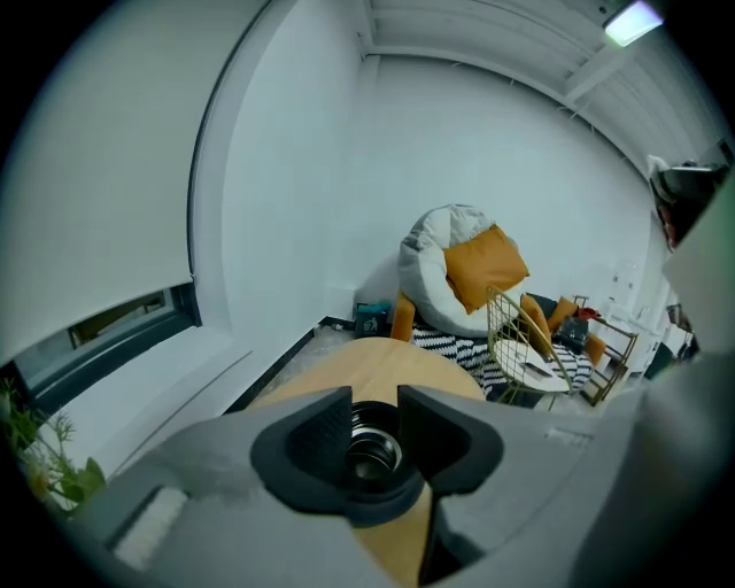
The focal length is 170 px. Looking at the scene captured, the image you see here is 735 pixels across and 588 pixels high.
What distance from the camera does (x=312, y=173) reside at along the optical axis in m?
0.850

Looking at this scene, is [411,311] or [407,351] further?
[411,311]

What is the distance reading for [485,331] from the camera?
0.841 metres

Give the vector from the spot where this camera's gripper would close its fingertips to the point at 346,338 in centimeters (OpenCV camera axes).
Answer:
(-21.0, 28.9, 130.2)

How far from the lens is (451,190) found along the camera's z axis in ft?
3.741

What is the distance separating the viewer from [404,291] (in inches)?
35.71

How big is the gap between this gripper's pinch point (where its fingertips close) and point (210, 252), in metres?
0.710

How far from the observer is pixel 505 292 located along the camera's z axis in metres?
0.858

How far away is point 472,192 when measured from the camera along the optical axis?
111.7cm

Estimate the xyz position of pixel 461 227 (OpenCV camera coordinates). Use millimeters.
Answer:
(540, -414, 926)

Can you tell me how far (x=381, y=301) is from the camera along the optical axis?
4.826 ft

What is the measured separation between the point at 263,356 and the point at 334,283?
0.856m

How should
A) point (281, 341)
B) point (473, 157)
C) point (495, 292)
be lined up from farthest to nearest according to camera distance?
point (473, 157) → point (281, 341) → point (495, 292)

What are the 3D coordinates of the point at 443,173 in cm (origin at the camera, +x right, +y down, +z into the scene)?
(56.3, -95.0, 111.0)

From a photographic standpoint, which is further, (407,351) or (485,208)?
(485,208)

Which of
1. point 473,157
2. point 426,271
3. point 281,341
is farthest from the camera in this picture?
point 473,157

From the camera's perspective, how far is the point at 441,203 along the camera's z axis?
1187 mm

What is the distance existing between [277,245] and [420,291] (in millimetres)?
721

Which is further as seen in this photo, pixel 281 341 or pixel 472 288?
pixel 281 341

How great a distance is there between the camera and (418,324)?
925 millimetres

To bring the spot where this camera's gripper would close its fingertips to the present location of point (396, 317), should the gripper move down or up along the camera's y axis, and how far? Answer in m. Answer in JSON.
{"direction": "down", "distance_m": 0.051}

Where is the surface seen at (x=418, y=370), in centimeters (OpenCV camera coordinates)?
(15.2, 23.2, 51.3)

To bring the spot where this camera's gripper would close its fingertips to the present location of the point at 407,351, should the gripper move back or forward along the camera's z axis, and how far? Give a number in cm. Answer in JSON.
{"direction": "forward", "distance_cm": 48.9}

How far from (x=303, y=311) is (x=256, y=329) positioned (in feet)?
1.376

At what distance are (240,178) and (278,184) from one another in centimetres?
21.1

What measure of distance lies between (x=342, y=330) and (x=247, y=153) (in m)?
1.362

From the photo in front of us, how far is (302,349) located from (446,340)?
969 millimetres
